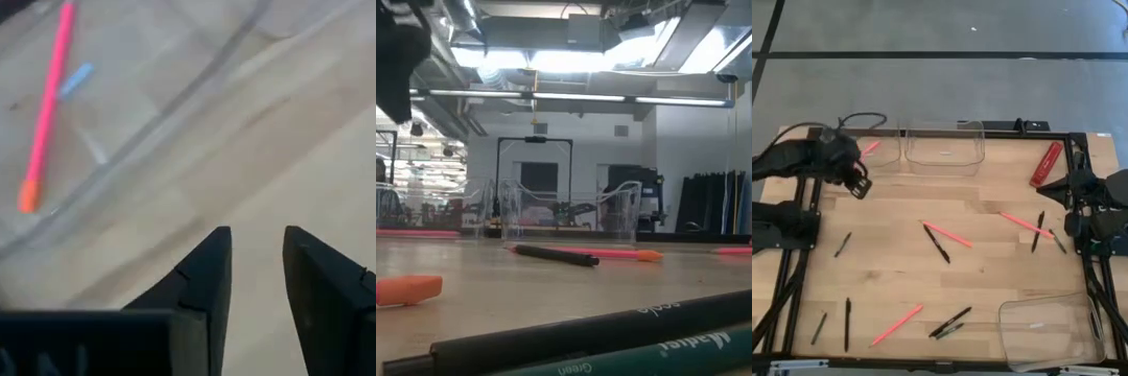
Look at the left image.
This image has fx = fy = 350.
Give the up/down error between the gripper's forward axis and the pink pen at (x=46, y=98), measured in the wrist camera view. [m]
up by 0.027
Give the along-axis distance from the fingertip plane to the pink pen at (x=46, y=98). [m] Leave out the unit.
0.195
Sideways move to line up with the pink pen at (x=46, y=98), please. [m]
left by 0.158
